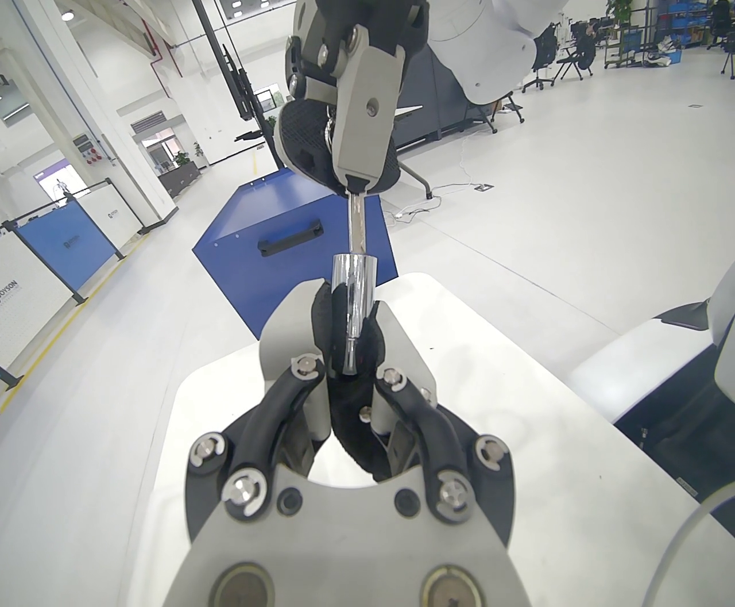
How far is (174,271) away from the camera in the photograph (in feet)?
10.128

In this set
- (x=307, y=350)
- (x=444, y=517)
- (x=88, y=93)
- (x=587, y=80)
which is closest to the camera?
(x=444, y=517)

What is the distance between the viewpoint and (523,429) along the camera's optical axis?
12.47 inches

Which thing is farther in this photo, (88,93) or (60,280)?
(88,93)

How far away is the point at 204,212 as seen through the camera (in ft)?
16.384

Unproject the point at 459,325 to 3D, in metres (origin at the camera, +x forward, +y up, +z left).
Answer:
(0.473, -0.029, -0.186)

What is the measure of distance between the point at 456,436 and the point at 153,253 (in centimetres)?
497.1

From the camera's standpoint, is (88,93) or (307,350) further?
(88,93)

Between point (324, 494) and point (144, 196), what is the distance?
6646 mm

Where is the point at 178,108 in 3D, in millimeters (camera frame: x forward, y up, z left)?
(5664, 4333, 3757)

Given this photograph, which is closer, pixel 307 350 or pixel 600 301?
pixel 307 350

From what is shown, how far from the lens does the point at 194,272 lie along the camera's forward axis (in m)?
2.826

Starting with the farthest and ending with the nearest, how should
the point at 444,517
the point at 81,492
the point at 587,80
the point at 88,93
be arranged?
the point at 587,80 → the point at 88,93 → the point at 81,492 → the point at 444,517

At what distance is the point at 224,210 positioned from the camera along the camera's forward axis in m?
0.812

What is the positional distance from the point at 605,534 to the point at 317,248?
1.955 feet

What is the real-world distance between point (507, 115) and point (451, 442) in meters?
5.501

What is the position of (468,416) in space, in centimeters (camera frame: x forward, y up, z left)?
(35.0, -13.9, -15.1)

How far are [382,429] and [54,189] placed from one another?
679.8 cm

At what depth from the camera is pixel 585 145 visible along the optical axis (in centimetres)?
246.9

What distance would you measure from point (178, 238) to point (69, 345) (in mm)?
2247

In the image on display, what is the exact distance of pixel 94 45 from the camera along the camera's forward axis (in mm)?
4332

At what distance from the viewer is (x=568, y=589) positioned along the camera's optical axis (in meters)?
0.203

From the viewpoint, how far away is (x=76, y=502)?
3.695 feet
